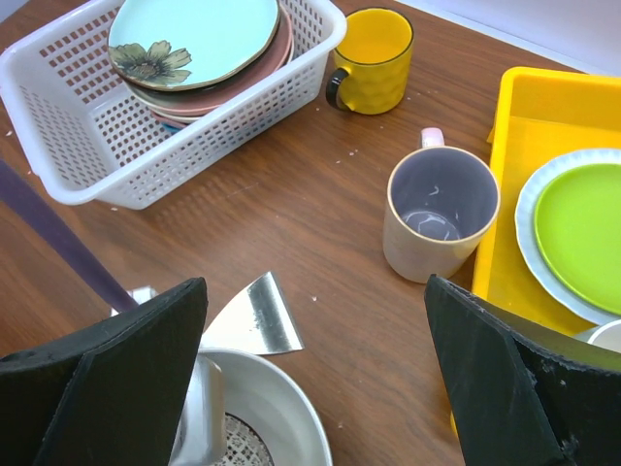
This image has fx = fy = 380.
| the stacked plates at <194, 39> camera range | 43.1 cm |
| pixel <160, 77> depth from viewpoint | 40.7 cm |
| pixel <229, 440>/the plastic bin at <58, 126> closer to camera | pixel <229, 440> |
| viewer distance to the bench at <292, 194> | 44.4 cm |
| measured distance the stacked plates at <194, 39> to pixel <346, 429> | 44.2 cm |
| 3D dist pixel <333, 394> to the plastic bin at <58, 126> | 43.3 cm |
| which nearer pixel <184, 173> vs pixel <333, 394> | pixel <333, 394> |
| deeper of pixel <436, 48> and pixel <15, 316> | pixel <436, 48> |
